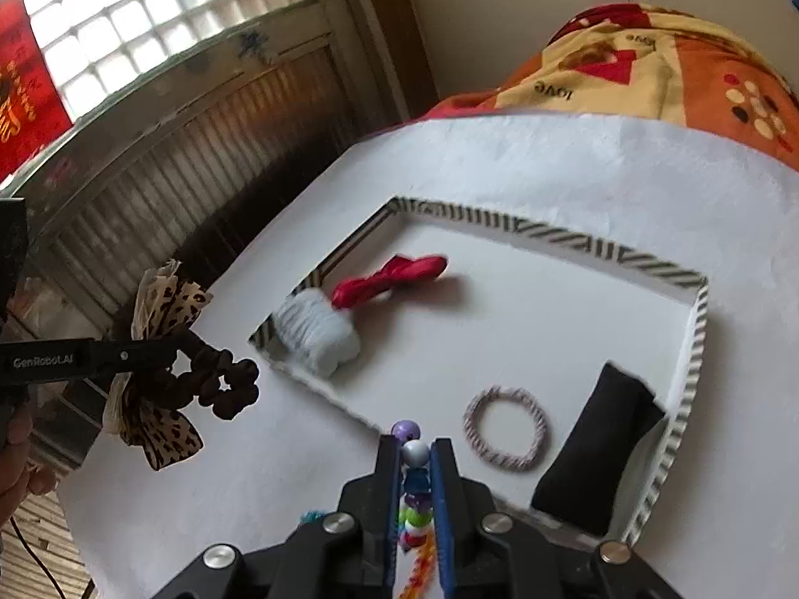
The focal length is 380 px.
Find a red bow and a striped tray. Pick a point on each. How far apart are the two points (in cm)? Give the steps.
Red bow: pixel (388, 281), depth ≈ 33.4 cm
Striped tray: pixel (699, 328), depth ≈ 22.2 cm
Difference across the image ≈ 23.4 cm
Depth difference = 33.4 − 22.2 = 11.2 cm
Distance = √(difference across the image² + depth difference²) = √(23.4² + 11.2²) = 25.9 cm
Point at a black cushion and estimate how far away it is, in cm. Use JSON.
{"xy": [595, 454], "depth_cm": 19.4}
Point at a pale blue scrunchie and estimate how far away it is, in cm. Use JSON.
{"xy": [319, 338], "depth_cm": 29.9}
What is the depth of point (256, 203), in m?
0.589
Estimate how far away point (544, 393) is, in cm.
25.9
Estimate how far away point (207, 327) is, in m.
0.410
